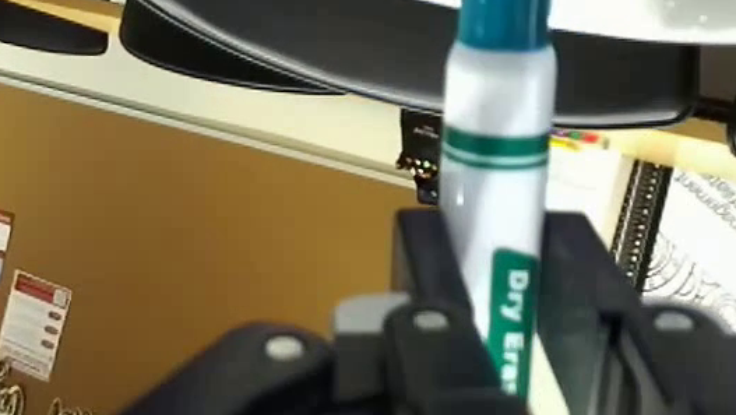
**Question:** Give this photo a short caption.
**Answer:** Gripper holding a dry erase marker

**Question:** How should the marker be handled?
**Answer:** Grip it gently around the white barrel and keep the cap on until it's needed.

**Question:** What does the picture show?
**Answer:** Black gripper fingers hold a white dry erase marker with a teal cap and green markings, with a brown board, papers and a spiral-bound book behind it.

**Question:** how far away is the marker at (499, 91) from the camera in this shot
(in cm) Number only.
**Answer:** 15.6

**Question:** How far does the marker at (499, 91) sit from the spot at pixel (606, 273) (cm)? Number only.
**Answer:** 3.1

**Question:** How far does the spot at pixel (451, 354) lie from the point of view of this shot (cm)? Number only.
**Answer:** 12.1

